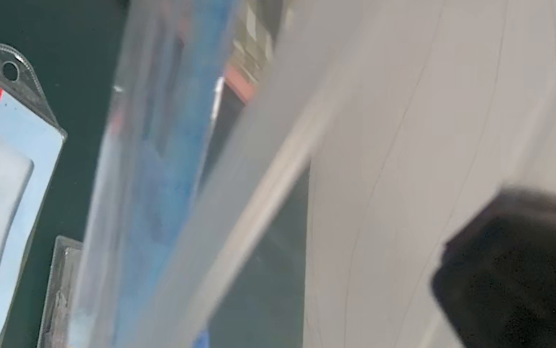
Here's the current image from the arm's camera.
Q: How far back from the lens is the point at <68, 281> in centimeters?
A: Around 25.2 cm.
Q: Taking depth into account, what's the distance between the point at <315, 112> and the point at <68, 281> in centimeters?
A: 21.3 cm or so.
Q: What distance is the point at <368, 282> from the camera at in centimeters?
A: Depth: 70.0 cm.
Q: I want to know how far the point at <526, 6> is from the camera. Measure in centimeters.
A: I'd estimate 69.9 cm.
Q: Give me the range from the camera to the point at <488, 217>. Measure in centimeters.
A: That's 7.4 cm.
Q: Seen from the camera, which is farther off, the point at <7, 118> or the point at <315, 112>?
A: That would be the point at <7, 118>.
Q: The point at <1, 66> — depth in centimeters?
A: Roughly 21.8 cm from the viewpoint.
